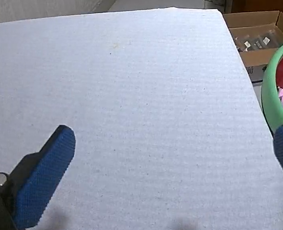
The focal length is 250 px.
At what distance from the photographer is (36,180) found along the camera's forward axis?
0.275 ft

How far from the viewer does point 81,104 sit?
12.79 inches

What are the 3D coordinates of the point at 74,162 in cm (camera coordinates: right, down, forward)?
(-7.6, 5.6, 27.2)

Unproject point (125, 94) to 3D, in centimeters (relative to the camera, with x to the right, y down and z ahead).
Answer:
(-2.1, -2.7, 33.1)

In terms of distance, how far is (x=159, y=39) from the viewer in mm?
404

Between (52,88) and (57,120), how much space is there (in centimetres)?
6.4

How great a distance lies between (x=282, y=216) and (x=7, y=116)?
361mm

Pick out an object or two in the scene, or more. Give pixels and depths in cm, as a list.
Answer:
- green-rimmed red basin (272, 82): 27.7 cm
- white foam worktop (117, 94): 33.2 cm

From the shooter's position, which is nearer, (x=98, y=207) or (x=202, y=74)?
(x=98, y=207)

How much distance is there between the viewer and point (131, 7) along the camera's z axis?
1.399 meters

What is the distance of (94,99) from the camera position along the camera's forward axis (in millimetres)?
329

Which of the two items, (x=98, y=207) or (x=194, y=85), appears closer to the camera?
(x=98, y=207)

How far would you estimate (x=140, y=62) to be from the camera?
1.214 ft

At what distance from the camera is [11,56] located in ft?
1.352

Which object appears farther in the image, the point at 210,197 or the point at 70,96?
the point at 70,96

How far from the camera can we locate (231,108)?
11.78 inches

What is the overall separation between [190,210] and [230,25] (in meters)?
0.792

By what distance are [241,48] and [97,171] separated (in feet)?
2.455
